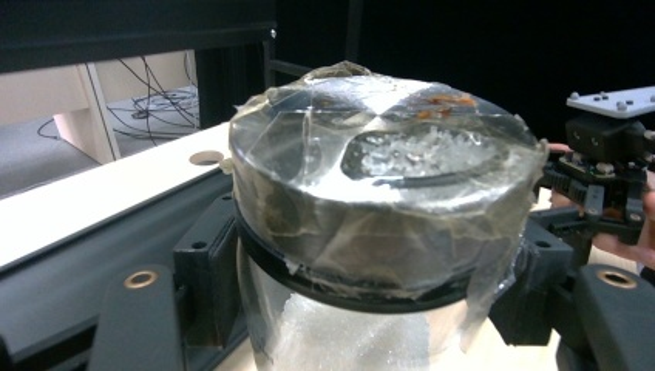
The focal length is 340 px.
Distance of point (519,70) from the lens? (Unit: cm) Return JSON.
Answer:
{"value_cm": 74.7}
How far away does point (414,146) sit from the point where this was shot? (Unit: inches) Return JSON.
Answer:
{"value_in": 2.4}
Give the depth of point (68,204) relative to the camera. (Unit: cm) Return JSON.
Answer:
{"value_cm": 36.6}
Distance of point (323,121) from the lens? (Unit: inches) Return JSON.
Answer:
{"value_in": 2.6}
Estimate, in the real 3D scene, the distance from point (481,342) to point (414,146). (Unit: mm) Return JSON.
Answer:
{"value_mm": 254}
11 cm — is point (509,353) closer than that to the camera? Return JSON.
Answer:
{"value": false}
